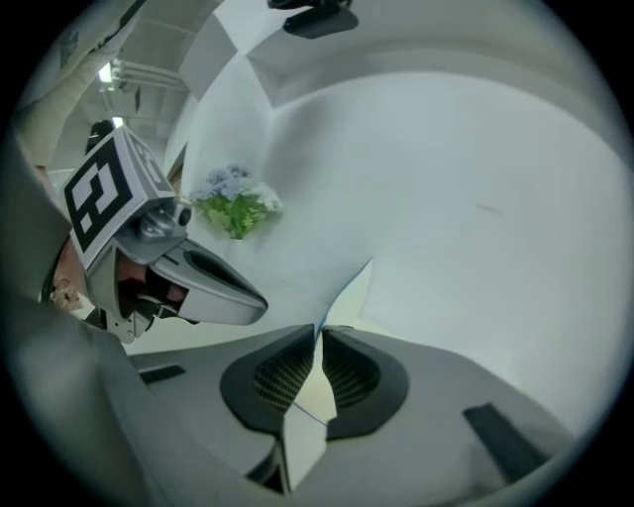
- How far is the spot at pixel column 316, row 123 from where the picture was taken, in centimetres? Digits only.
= 30.0
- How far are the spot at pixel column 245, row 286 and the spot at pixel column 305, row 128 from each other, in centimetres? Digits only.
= 39.8
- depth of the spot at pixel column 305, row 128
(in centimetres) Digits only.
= 31.7
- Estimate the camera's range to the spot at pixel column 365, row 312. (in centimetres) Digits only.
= 30.2
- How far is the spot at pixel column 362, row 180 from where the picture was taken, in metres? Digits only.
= 0.269
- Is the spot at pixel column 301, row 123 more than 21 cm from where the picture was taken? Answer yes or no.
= Yes
